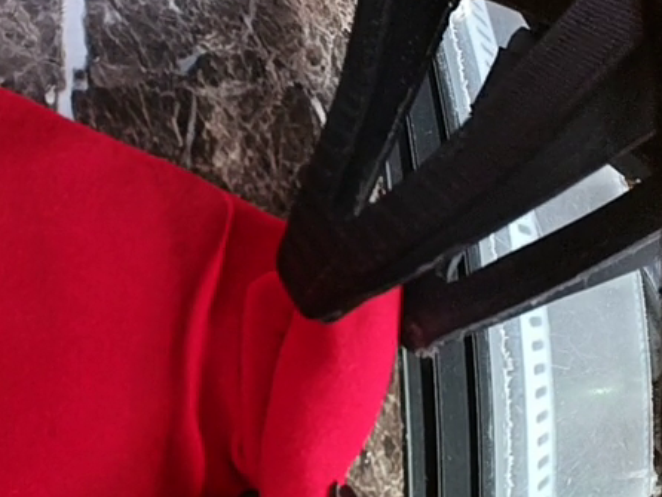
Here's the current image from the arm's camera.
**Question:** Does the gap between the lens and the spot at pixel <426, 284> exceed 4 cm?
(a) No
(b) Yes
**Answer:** b

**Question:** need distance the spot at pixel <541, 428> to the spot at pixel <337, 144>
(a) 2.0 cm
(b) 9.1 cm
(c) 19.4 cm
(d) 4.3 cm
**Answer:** c

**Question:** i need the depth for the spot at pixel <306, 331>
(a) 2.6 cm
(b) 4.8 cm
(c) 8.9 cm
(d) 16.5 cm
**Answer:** c

